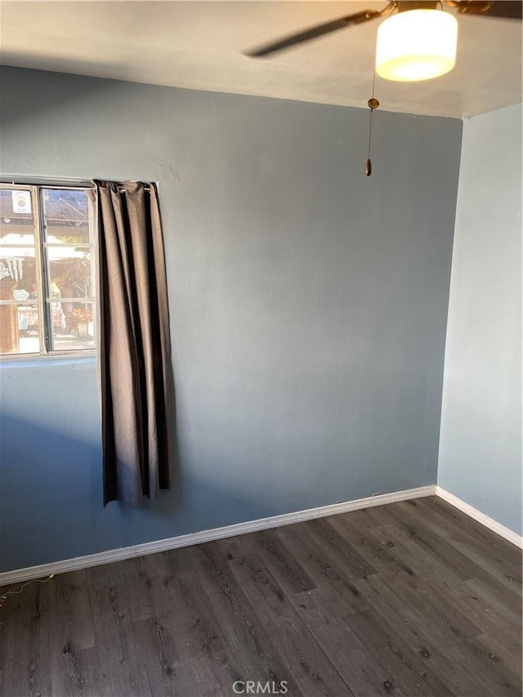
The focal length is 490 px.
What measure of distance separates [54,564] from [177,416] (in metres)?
0.98

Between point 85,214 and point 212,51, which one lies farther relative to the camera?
point 85,214

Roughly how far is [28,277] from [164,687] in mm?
1881

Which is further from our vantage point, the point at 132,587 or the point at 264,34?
the point at 132,587

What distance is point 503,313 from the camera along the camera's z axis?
2846 millimetres

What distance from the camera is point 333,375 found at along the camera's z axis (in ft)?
9.88

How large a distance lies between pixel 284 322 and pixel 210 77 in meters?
1.29

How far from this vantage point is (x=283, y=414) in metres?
2.92

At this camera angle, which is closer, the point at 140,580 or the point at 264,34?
the point at 264,34

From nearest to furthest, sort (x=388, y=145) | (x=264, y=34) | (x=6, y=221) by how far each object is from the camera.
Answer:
(x=264, y=34) → (x=6, y=221) → (x=388, y=145)

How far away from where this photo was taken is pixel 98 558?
262 centimetres

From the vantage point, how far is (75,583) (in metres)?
2.48

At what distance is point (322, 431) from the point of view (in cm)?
304

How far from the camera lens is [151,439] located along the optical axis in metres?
2.52

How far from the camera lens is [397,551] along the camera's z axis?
2764 mm

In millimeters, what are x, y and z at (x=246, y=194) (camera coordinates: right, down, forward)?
(-81, -828, 2635)

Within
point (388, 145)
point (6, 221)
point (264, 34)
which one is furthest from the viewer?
point (388, 145)

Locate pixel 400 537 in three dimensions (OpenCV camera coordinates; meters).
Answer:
(0.82, 1.11, 2.90)

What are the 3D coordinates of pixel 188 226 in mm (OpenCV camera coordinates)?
(-379, -630, 2545)

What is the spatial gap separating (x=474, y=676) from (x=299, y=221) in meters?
2.26

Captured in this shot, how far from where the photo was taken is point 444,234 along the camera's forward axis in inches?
124

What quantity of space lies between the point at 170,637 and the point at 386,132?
2854 mm

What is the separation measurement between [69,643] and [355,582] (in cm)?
136
